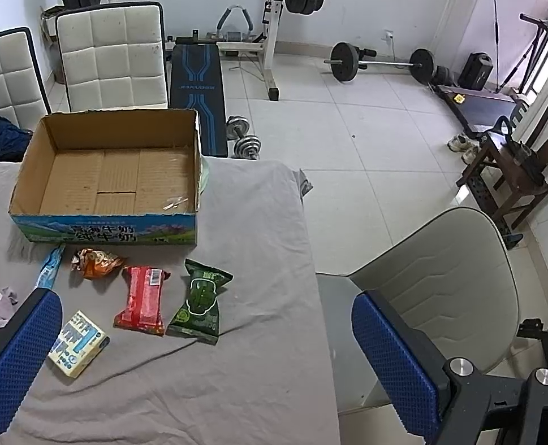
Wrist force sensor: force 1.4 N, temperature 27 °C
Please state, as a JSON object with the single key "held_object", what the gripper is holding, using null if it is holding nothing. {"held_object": null}
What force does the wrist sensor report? The wrist sensor reports a force of 1.4 N.
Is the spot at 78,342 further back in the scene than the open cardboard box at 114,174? No
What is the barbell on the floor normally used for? A barbell is normally used for weight training.
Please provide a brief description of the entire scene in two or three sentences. An open cardboard box and several small packaged items rest on a table covered with a pale cloth, with the blue-padded fingers of a gripper visible at either side. Light-coloured chairs stand around the table. Exercise equipment, including a barbell and a bench, is visible on the tiled floor in the background.
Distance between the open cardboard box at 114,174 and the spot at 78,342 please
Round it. The distance separating the open cardboard box at 114,174 and the spot at 78,342 is roughly 34 centimetres.
